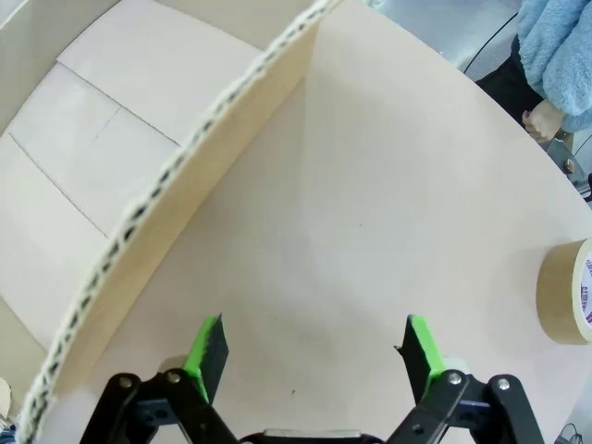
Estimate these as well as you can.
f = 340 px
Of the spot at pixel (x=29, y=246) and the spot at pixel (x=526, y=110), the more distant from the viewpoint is the spot at pixel (x=526, y=110).
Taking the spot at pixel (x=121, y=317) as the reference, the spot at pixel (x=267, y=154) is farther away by 0.041 m.
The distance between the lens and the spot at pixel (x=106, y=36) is 0.272 m.
